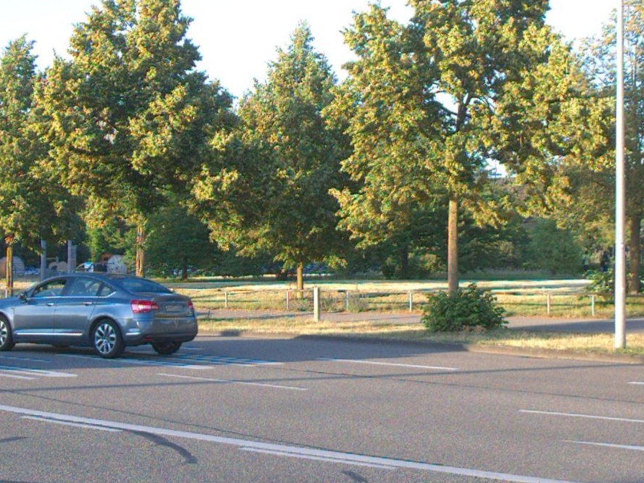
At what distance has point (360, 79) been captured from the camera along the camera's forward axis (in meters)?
26.5

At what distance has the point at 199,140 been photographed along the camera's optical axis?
111ft

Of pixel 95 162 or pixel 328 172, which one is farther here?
pixel 328 172

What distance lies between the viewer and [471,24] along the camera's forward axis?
29371 mm

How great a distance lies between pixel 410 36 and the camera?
2628 centimetres

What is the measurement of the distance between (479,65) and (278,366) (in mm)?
9836

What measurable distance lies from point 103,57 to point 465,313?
1235cm

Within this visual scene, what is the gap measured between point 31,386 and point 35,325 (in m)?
6.45

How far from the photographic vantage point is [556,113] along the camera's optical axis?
25491mm

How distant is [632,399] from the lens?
1468 cm

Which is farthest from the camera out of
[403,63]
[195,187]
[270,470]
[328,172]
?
[328,172]

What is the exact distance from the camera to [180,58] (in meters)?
33.7

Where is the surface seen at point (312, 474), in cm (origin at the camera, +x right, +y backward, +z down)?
(-8, -881, 168)

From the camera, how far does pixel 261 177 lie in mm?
33152

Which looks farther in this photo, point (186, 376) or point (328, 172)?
point (328, 172)

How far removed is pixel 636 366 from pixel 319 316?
1339 centimetres

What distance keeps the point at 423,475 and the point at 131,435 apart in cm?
306

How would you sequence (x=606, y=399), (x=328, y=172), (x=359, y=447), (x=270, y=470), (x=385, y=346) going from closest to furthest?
(x=270, y=470) → (x=359, y=447) → (x=606, y=399) → (x=385, y=346) → (x=328, y=172)

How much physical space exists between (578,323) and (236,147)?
10.2 meters

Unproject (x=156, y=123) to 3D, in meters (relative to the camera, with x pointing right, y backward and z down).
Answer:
(-4.64, -32.34, -3.14)

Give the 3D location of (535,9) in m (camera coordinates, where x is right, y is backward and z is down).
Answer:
(4.97, -27.72, -5.18)

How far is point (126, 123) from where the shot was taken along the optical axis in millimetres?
32304

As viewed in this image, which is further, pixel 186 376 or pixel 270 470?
pixel 186 376
